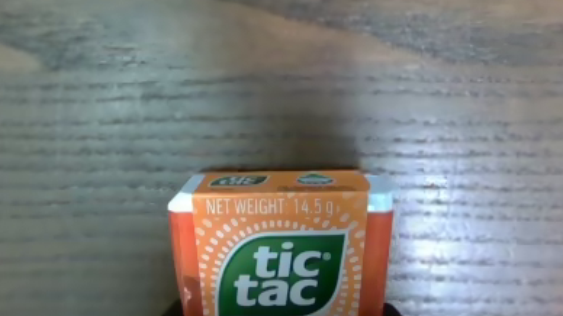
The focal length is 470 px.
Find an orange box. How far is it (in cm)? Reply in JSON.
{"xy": [282, 231], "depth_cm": 7.5}
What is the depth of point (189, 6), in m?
0.09
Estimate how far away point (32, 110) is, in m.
0.09
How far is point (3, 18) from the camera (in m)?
0.09
